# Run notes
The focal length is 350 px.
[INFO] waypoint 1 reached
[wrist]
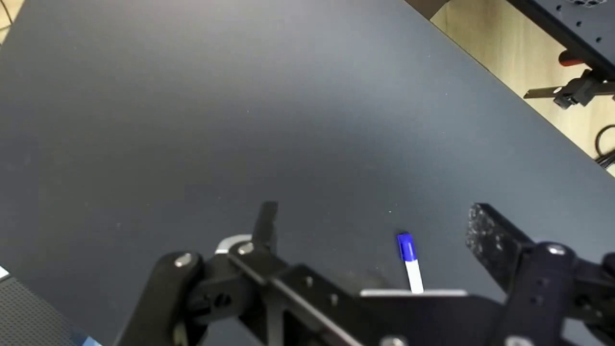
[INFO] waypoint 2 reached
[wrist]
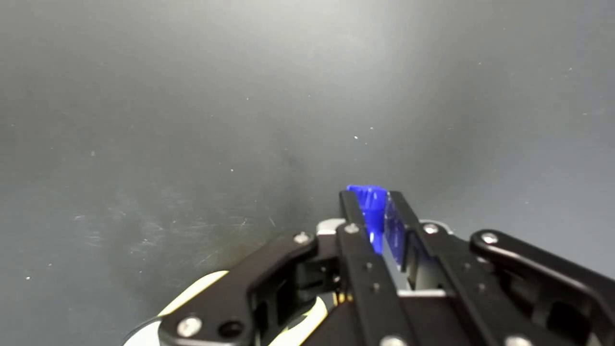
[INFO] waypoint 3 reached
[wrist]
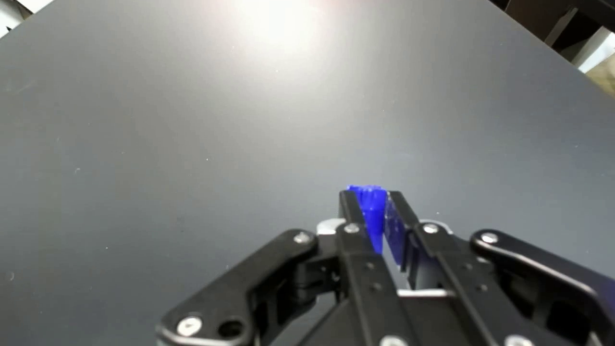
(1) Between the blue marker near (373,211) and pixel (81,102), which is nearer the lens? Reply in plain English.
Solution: The blue marker near (373,211) is nearer.
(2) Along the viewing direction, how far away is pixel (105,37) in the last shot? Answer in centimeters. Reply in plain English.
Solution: The camera is 48.1 centimeters from pixel (105,37) in the last shot.
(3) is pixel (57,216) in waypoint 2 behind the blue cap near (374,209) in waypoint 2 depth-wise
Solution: yep
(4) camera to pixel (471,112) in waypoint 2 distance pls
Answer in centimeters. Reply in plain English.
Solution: Approximately 25.2 centimeters.
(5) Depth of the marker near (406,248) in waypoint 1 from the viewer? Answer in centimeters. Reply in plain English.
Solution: Somewhere near 47.9 centimeters.
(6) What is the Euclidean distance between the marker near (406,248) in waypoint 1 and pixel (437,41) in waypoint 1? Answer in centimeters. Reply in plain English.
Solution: Roughly 27.0 centimeters in a straight line.
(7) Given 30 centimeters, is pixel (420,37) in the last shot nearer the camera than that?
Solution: nope
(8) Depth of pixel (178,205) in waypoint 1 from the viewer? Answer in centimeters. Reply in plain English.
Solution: The camera is 51.8 centimeters from pixel (178,205) in waypoint 1.
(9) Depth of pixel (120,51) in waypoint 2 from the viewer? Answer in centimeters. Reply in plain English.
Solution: Looks like 26.4 centimeters.
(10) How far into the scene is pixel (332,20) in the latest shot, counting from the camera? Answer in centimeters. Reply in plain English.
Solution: Depth: 41.9 centimeters.
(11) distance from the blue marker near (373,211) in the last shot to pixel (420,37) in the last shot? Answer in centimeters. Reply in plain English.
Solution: Looks like 29.4 centimeters.
